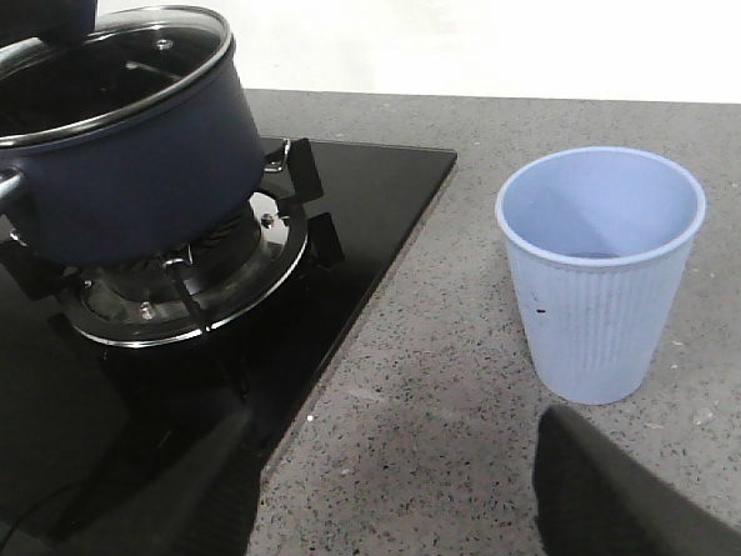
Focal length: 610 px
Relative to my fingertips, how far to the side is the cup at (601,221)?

right 0.098 m

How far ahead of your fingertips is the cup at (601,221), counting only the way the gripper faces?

about 0.191 m

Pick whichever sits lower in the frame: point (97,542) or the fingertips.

point (97,542)

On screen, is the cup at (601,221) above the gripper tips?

yes

